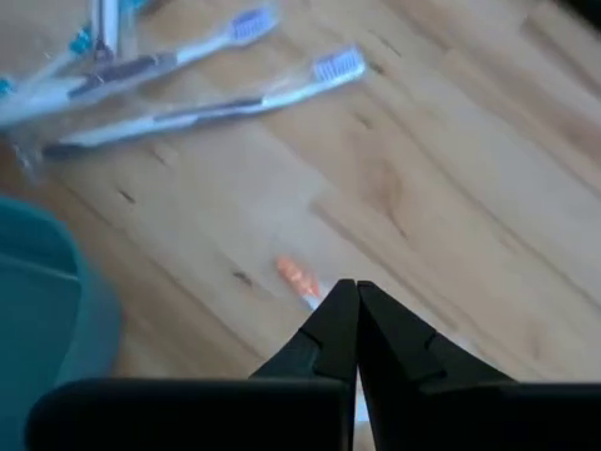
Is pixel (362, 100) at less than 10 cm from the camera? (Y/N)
N

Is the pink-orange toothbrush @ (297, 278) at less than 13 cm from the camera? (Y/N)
N

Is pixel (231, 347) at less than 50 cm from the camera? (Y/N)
Y

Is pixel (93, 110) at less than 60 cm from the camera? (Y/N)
Y

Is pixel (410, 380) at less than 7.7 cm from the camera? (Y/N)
Y

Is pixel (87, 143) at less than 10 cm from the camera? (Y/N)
N

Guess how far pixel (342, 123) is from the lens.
24.7 cm

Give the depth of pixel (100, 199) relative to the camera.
22.1 cm

